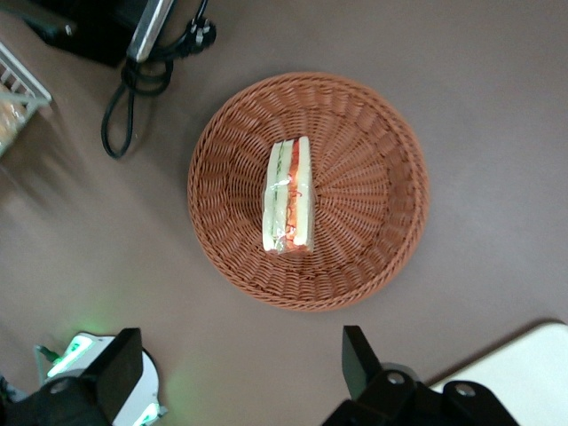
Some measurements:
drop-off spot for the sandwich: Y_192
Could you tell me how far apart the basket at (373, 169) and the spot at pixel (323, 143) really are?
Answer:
7.1 cm.
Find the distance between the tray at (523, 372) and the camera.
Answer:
47.4 cm.
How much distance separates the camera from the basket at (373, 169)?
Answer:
43.6 cm.
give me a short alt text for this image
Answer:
a wrapped sandwich in a round woven basket, seen from above by a robot camera.
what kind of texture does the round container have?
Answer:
a woven wicker texture
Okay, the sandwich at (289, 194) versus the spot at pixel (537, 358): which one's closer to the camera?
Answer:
The sandwich at (289, 194).
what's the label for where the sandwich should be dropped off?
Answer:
the sandwich should go to Y_192.
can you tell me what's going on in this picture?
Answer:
a wrapped sandwich sits in a round brown wicker basket on a plain grayish surface, with black gripper parts at the bottom and a coiled black cable at the top left.
